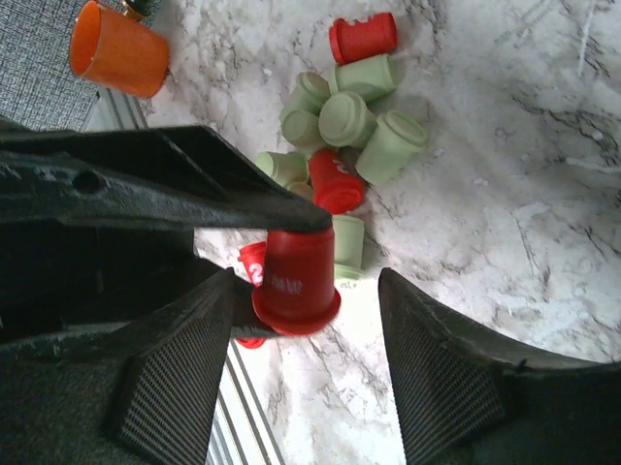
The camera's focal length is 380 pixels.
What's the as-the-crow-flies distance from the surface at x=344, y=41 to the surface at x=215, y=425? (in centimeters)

The distance is about 35.8 centimeters.

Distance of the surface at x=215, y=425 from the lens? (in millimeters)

Close to 369 millimeters.

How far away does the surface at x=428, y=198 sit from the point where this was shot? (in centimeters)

Roughly 25.0 centimeters from the viewpoint.

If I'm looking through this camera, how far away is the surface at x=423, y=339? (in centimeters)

Looks like 8.8 centimeters.

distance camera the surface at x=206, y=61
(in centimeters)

Approximately 41.7 centimeters.

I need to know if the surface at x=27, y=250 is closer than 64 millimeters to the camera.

No.

